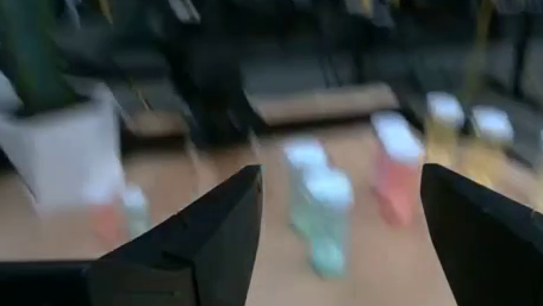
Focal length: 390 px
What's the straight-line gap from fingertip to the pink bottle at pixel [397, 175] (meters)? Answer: 0.169
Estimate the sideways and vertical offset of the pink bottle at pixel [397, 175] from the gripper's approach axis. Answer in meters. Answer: right: 0.049, down: 0.080
